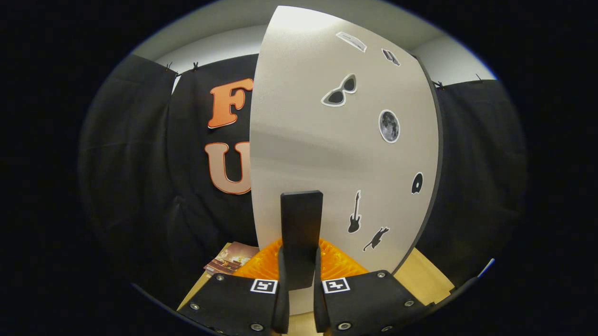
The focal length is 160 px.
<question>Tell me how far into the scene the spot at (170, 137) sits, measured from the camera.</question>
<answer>74.9 centimeters.</answer>
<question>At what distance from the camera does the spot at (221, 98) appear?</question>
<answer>74.7 centimeters.</answer>
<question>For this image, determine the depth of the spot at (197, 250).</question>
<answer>73.7 centimeters.</answer>
